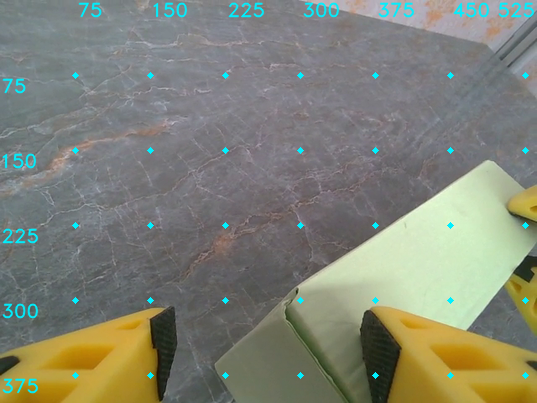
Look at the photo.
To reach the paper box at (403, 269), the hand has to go right.
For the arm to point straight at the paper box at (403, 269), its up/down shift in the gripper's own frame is 3 mm up.
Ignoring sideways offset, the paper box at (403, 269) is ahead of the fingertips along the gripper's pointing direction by 22 mm.
